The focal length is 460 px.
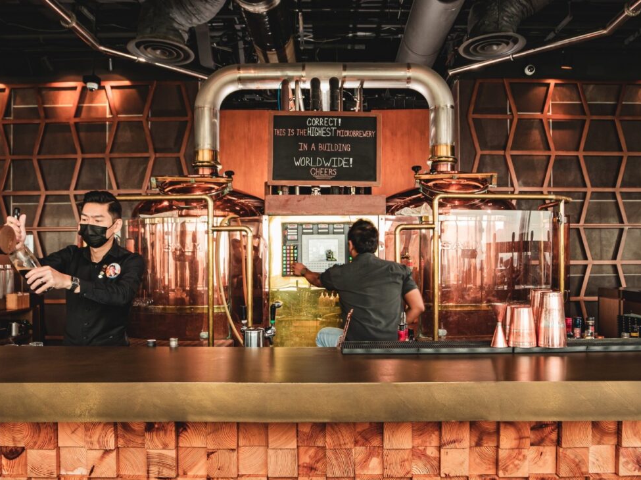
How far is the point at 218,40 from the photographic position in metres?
7.13

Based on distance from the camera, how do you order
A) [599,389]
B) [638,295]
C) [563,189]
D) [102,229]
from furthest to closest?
[563,189] > [638,295] > [102,229] > [599,389]

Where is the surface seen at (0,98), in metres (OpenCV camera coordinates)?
(-5.09, -2.26, 7.42)

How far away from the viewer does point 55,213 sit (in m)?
7.36

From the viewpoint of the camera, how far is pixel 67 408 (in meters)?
1.47

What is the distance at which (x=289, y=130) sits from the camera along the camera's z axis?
3.53 m

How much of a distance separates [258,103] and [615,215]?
6.31 meters

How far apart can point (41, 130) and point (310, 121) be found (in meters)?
5.81

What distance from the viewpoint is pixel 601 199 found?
723cm

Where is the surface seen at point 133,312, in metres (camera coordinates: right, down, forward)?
(-2.11, 0.82, 5.25)

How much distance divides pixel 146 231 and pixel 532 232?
167 inches

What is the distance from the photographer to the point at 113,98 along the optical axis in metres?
7.36

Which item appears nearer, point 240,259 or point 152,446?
point 152,446

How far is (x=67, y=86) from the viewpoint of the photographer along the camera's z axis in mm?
7358

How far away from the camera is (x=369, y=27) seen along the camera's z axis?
22.9 feet

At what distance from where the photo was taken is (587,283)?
7161 mm

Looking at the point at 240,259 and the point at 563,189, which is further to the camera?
the point at 563,189

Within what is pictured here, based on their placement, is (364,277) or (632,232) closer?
(364,277)

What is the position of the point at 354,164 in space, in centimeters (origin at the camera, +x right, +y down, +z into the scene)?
(26, -58, 355)

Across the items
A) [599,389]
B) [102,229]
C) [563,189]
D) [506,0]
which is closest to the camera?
[599,389]

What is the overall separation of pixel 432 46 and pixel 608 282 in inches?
183

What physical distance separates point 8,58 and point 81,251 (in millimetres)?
6379

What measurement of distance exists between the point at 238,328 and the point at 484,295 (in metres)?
2.69
